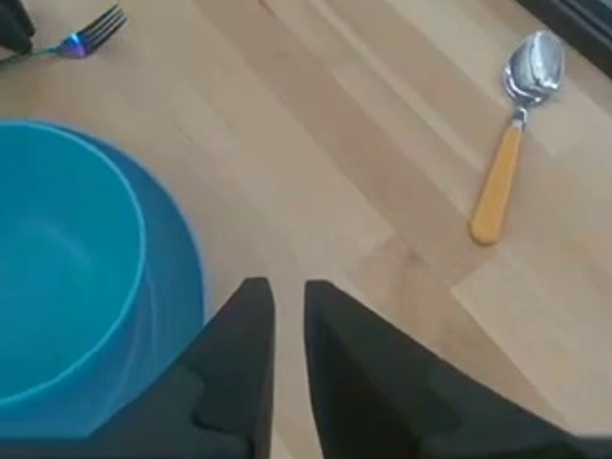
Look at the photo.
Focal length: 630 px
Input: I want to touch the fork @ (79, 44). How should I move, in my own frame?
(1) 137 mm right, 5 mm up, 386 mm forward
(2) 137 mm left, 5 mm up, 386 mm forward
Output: (2)
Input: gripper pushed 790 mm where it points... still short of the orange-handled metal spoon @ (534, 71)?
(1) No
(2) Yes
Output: (1)
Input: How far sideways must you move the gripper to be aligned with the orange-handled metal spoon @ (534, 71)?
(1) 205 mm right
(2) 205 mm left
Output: (1)
